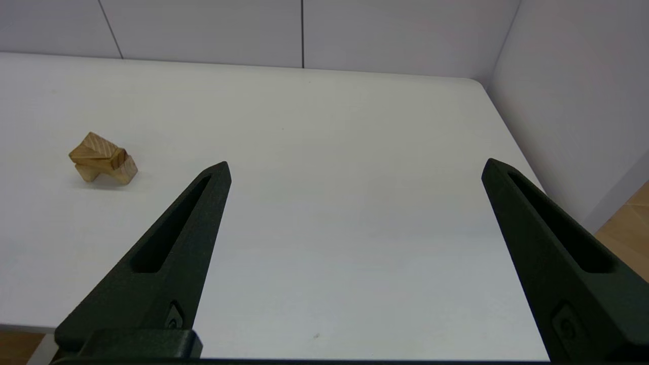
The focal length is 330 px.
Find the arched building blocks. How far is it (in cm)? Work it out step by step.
Pixel: (112, 173)
Edges: (80, 142), (125, 184)
Apparent size = √((125 − 80)² + (184 − 142)²) = 62 px
Real size ≈ 7.7 cm
Depth = focal length × real size ÷ apparent size = 330 × 7.7 ÷ 62 = 41.0 cm
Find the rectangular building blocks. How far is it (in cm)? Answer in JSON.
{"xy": [99, 157], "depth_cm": 40.6}
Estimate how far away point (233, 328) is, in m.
0.298
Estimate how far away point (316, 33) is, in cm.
63.2
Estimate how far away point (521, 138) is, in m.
0.562
